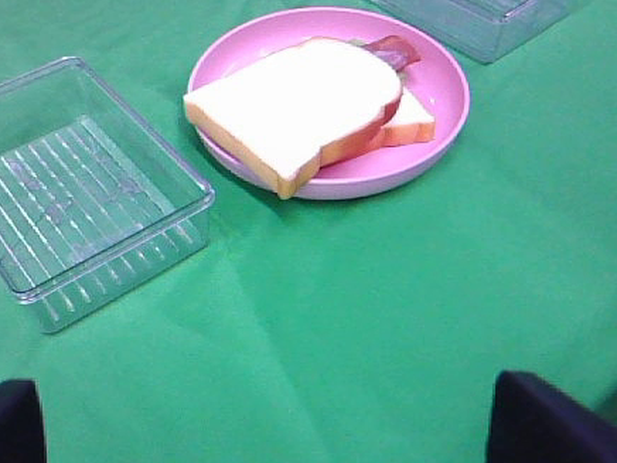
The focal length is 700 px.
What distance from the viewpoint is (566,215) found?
490 mm

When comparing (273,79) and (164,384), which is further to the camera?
(273,79)

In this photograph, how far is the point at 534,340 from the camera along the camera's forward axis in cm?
42.3

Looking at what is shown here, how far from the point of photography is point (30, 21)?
25.21 inches

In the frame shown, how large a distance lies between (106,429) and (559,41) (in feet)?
1.62

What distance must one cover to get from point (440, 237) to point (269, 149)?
0.13 meters

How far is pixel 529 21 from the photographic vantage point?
60.5 cm

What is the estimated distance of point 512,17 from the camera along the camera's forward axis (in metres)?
0.58

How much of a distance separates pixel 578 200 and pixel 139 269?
303 mm

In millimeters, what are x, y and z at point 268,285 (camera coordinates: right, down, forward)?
(-26, 34, 444)

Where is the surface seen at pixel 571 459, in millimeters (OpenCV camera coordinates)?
(35, 30, 96)

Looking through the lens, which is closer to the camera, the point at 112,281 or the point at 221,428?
the point at 221,428

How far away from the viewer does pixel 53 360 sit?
40.3 cm

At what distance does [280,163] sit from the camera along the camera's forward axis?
0.45m

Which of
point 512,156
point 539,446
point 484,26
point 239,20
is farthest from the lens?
point 239,20

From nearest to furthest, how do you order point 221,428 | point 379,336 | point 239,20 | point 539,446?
point 539,446, point 221,428, point 379,336, point 239,20

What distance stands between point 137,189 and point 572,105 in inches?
13.53

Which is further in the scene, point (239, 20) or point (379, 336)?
point (239, 20)

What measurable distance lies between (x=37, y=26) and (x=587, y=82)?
1.582ft

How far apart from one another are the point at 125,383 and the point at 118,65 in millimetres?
311

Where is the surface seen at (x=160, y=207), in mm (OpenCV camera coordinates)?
(-104, -17, 484)

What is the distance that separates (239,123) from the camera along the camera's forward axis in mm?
478

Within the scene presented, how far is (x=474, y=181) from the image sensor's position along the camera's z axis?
1.672ft
